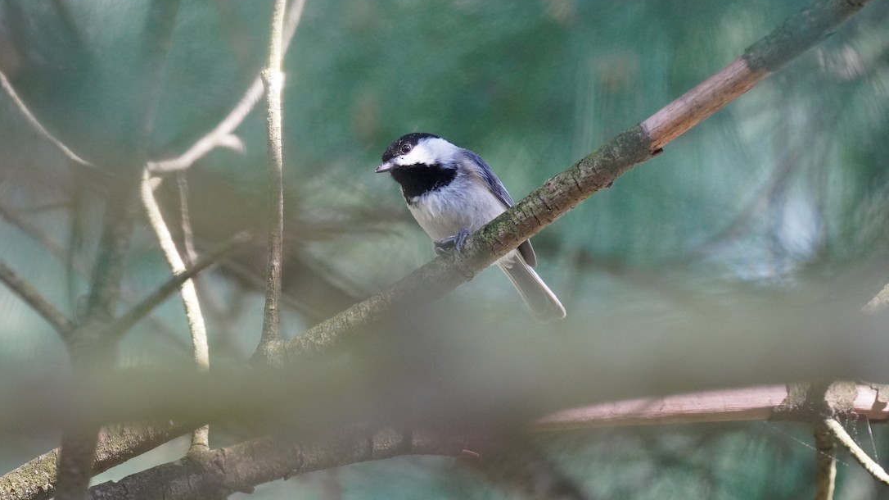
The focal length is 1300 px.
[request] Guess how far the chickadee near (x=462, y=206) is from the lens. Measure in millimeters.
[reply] 583 mm.
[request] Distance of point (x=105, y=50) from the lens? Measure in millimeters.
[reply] 491 mm.
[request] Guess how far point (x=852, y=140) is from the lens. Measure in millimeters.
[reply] 511 mm.
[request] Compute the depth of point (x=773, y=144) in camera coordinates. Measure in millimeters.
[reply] 514 mm.
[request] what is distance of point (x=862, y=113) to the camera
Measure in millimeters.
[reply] 508 mm.
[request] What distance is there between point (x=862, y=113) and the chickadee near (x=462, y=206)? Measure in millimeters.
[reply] 175 mm.
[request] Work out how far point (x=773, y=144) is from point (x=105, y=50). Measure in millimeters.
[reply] 262 mm.
